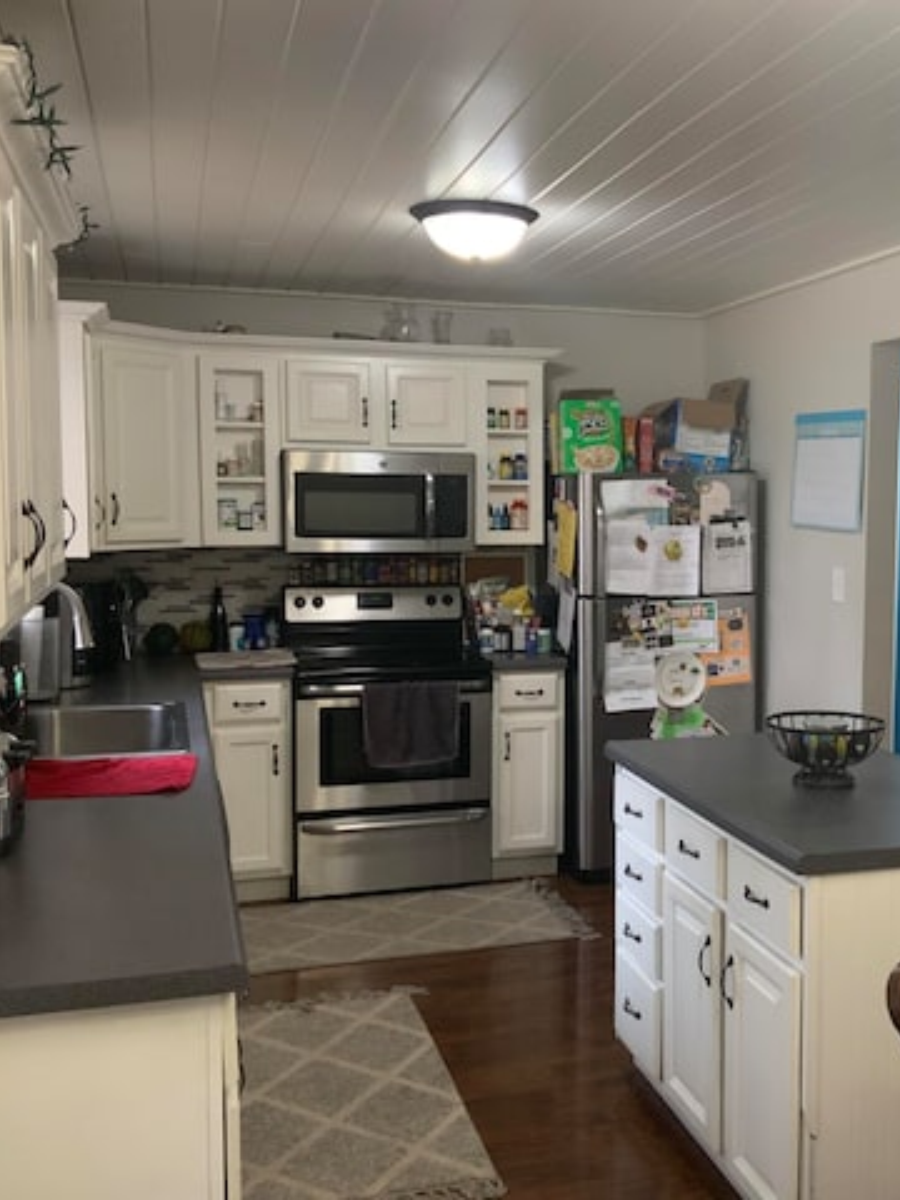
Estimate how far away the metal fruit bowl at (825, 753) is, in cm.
295.0
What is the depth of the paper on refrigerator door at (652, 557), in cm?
513.3
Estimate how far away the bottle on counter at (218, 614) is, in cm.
533.6
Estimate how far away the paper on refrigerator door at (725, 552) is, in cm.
525.8
